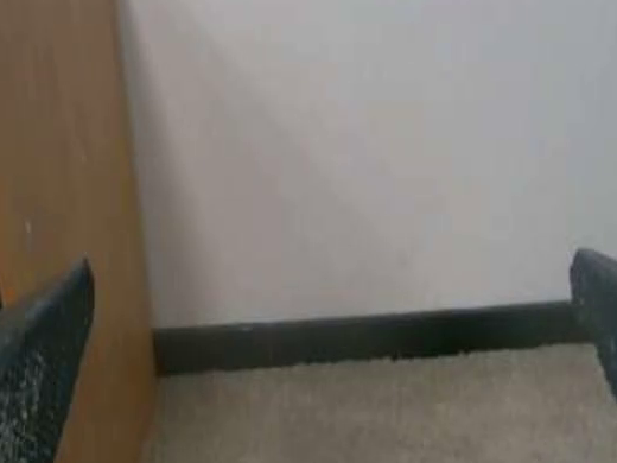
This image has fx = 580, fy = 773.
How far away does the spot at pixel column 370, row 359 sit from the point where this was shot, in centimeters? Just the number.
83.7
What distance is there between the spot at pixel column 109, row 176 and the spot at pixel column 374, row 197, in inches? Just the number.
13.5
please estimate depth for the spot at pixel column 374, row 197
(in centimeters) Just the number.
77.5
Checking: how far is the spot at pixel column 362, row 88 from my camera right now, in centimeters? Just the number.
72.8
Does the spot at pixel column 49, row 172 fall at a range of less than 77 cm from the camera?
Yep.
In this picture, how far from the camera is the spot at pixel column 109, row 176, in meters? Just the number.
0.616
